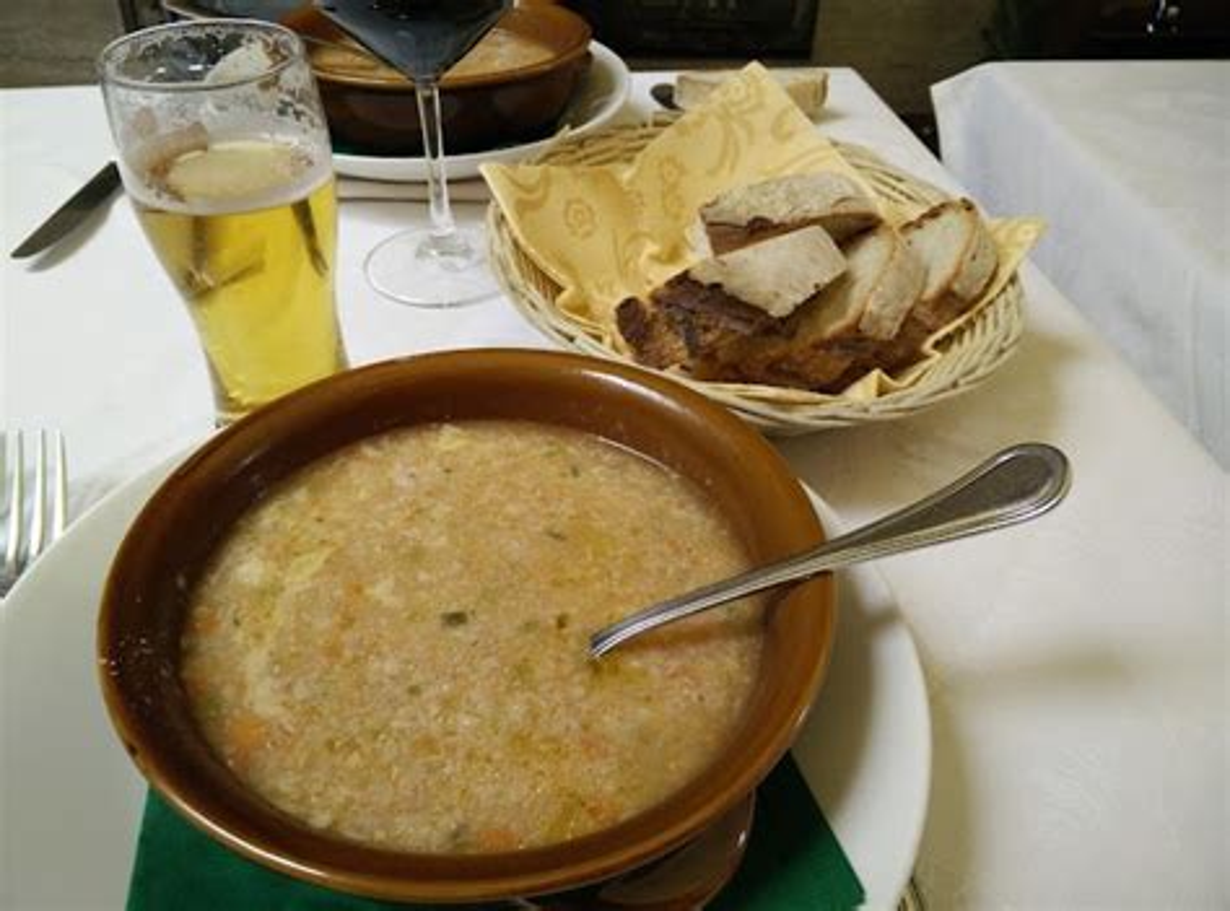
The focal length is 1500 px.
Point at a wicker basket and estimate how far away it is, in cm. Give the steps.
Pixel: (769, 400)
Edge pixels: (489, 240), (997, 364)
Span in the image = sqrt((997 - 489)^2 + (364 - 240)^2) = 523 px
True span: about 19.2 cm
Distance = focal length * true span / span in the image = 1500 * 19.2 / 523 = 55.1 cm
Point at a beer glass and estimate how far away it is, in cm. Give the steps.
Pixel: (234, 198)
Edge pixels: (188, 22), (286, 390)
Span in the image = sqrt((286 - 188)^2 + (390 - 22)^2) = 381 px
True span: about 13.3 cm
Distance = focal length * true span / span in the image = 1500 * 13.3 / 381 = 52.4 cm
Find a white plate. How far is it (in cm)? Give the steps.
Pixel: (574, 118)
Edge pixels: (338, 172), (629, 81)
Span in the image = sqrt((629 - 338)^2 + (172 - 81)^2) = 305 px
True span: about 15.4 cm
Distance = focal length * true span / span in the image = 1500 * 15.4 / 305 = 75.7 cm
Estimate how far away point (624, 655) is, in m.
0.434
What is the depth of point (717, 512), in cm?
47.0
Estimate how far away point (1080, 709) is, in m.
0.456
